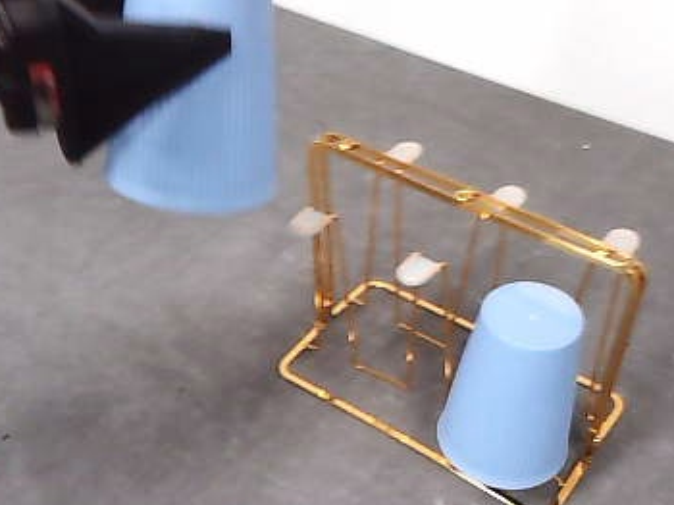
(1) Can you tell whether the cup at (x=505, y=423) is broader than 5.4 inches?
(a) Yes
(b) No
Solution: (b) No
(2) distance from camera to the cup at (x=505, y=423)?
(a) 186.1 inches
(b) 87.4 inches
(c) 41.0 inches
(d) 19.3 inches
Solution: (d) 19.3 inches
